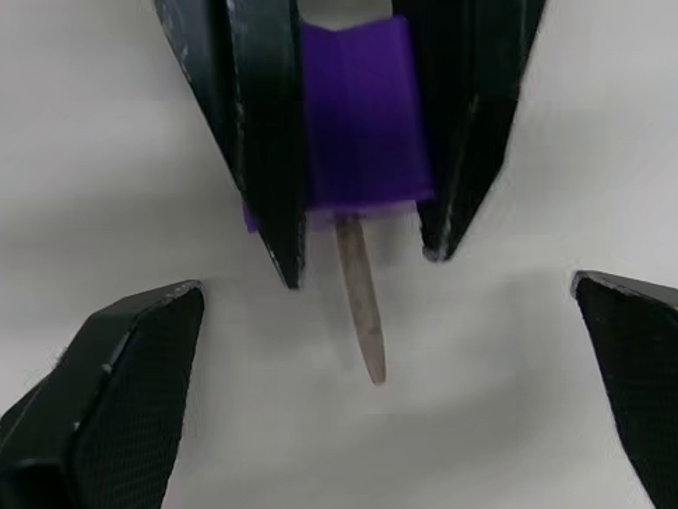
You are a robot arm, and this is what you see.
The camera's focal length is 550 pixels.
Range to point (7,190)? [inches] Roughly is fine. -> 4in
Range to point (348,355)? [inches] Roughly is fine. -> 4in
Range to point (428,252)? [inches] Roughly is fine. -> 4in
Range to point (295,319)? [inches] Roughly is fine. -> 4in
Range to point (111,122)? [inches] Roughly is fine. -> 4in
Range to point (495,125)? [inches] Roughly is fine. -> 3in
